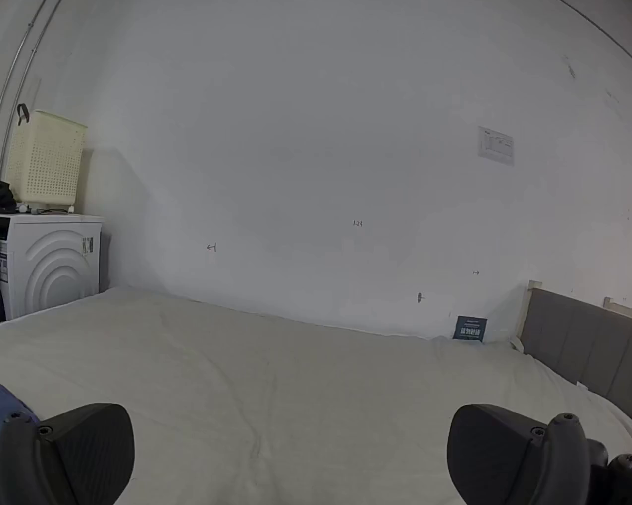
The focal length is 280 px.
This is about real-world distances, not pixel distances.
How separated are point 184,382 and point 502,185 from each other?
1.531 m

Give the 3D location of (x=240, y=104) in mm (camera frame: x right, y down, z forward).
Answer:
(-351, -732, 1226)

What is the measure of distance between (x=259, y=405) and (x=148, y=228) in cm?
114.6

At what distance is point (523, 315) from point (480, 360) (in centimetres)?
47.1

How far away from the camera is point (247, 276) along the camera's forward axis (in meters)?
1.264

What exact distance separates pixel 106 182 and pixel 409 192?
1.607 m

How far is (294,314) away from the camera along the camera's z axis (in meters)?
1.261

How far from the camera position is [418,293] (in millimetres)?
1242

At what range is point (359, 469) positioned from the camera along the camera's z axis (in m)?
0.389

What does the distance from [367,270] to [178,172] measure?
1029 mm

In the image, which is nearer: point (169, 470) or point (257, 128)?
point (169, 470)

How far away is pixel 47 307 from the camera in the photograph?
0.796 metres

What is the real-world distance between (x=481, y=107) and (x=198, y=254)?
1613 millimetres

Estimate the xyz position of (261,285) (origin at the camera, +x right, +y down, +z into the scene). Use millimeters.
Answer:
(-247, 151, 1263)

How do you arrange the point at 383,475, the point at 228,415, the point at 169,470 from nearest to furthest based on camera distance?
the point at 169,470 < the point at 383,475 < the point at 228,415

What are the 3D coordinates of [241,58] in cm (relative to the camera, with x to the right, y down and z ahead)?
(-35.6, -101.6, 121.0)

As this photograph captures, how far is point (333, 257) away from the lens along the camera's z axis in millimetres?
1246

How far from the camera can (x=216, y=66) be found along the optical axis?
121.7 cm

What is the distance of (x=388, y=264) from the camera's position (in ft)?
4.070

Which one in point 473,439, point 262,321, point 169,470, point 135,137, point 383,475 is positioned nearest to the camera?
point 473,439

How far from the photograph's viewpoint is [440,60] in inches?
46.24

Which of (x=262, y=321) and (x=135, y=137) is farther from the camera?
(x=135, y=137)

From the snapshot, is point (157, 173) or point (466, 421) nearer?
point (466, 421)
